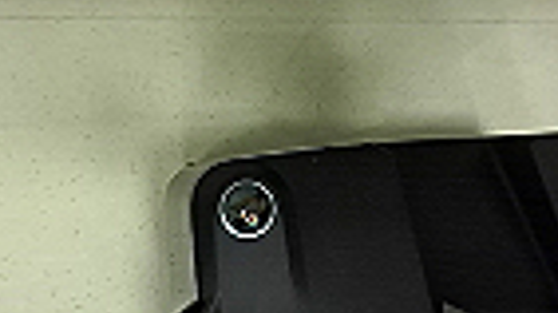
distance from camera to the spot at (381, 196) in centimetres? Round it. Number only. 39
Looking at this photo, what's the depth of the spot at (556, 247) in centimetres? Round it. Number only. 43
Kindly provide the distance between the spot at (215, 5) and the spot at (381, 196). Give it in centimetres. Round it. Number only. 51
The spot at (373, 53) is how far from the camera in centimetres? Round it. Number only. 77
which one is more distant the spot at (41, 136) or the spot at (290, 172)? spot at (41, 136)
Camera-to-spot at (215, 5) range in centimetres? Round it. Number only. 69
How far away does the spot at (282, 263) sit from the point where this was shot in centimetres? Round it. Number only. 34
